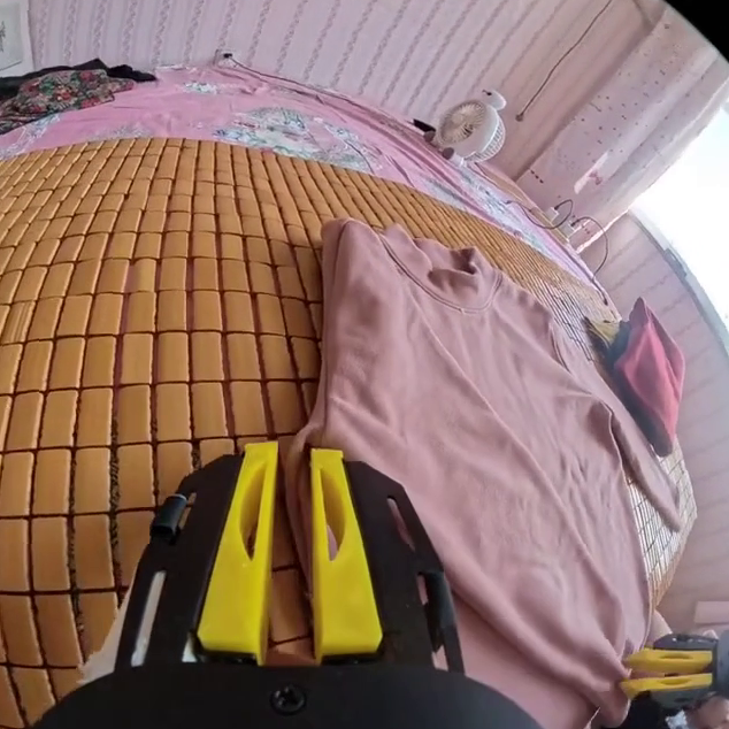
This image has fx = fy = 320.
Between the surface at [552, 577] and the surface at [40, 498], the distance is 15.1 inches.
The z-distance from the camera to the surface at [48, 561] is 3.4 inches.
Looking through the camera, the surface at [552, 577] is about 8.8 inches away.
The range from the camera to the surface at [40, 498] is 4.0 inches.
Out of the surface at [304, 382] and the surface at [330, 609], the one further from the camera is the surface at [304, 382].
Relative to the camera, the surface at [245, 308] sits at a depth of 9.3 inches.
